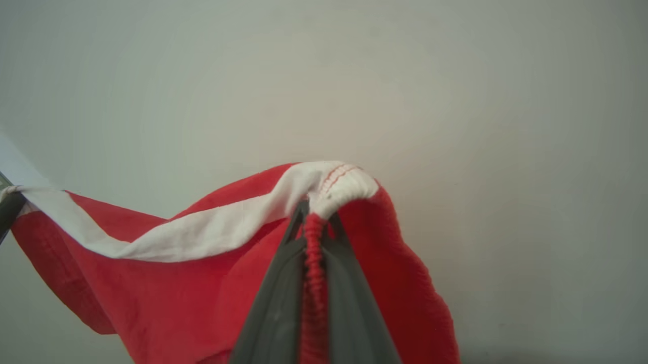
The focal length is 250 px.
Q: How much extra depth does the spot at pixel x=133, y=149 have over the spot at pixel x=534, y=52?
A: 13.3cm
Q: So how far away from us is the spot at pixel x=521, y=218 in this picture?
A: 28.6cm
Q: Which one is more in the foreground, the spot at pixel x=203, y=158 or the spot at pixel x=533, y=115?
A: the spot at pixel x=533, y=115
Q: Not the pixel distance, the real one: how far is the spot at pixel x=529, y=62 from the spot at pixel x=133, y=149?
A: 57.7cm
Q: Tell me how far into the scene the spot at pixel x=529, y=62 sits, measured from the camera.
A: 27.8cm
